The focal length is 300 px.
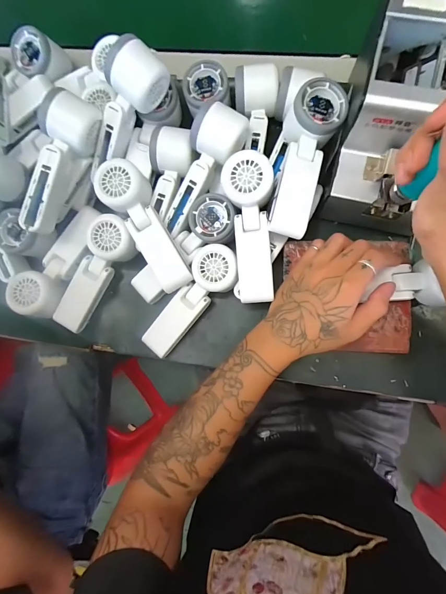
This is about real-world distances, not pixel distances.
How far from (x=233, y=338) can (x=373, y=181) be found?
25.5 cm

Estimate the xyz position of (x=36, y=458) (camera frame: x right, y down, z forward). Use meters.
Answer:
(-0.320, 0.278, 0.514)

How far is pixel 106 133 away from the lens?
0.370m

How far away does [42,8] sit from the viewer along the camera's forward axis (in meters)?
0.609

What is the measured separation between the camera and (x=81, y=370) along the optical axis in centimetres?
54.8

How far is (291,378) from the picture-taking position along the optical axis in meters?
0.381

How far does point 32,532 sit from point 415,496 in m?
1.174

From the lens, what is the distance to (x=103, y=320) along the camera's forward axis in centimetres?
41.9

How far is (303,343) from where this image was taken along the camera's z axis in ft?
1.016

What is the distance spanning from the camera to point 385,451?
0.510 metres

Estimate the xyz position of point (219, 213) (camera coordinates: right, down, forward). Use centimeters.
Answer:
(-0.4, -10.2, 36.5)

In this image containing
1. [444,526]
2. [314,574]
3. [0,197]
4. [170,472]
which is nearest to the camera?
[314,574]

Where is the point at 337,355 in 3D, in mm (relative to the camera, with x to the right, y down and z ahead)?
(150, 77, 392)

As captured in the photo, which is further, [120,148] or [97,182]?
[120,148]

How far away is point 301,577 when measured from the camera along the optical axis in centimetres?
25.4

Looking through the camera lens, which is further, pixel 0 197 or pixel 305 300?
pixel 0 197

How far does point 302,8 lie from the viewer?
0.651m

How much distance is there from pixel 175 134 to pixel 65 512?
0.646m

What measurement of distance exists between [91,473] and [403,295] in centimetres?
59.6

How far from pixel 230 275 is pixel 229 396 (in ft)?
0.454

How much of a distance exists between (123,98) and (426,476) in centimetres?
138.2

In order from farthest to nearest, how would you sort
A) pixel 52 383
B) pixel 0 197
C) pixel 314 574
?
pixel 52 383
pixel 0 197
pixel 314 574

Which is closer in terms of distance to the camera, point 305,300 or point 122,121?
point 305,300
